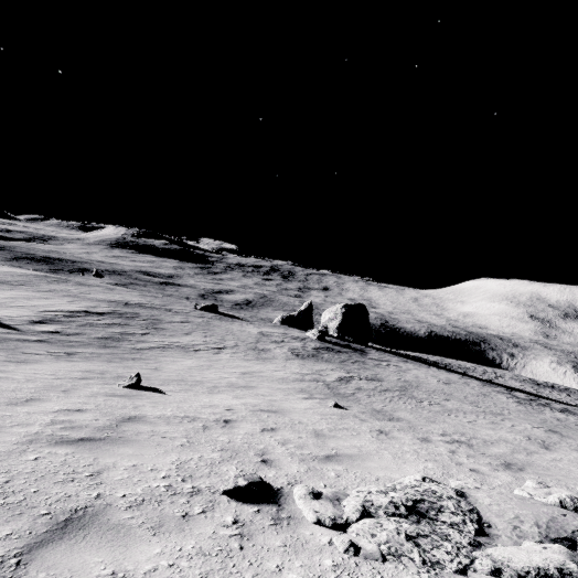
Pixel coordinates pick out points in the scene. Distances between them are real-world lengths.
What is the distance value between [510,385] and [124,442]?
5432cm

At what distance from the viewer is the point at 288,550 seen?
2970mm

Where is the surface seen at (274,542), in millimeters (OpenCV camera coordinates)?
(-142, 2343, 3083)

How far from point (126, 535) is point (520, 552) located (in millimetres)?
3486

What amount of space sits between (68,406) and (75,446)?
2.62m

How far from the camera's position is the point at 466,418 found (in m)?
14.1

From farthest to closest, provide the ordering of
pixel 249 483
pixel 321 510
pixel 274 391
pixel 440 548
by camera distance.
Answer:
1. pixel 274 391
2. pixel 249 483
3. pixel 321 510
4. pixel 440 548

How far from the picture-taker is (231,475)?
4634 millimetres

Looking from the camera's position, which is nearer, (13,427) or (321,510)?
(321,510)

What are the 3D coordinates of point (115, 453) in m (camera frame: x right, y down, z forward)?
(-2.48, 2.37, 4.75)

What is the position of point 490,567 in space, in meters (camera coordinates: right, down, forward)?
(1.67, 2.33, 2.86)

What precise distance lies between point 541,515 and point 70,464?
5.50m

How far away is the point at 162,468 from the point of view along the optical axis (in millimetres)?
4496

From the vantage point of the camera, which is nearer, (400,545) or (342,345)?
(400,545)

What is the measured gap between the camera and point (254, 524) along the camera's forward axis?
3.36m

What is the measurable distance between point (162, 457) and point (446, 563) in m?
3.78

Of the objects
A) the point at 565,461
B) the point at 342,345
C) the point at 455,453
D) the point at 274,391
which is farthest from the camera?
the point at 342,345

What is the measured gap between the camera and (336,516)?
143 inches

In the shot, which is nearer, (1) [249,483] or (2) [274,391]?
(1) [249,483]

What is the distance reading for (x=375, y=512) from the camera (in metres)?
3.78

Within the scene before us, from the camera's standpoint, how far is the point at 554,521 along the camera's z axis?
381cm

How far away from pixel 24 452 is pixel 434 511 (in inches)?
198

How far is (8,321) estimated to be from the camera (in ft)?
68.6
